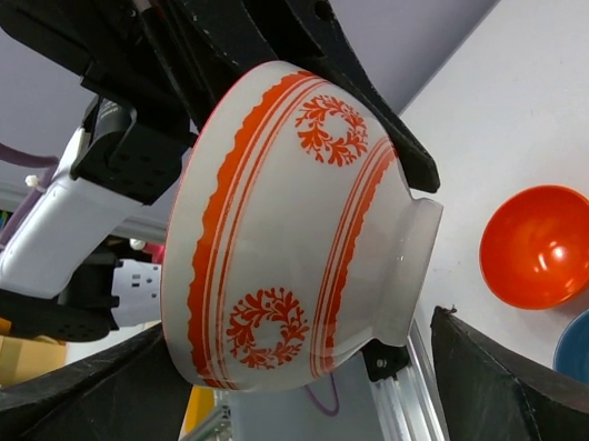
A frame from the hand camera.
Quick one: is the orange-and-white patterned bowl under 4 cm wide? (yes/no)
No.
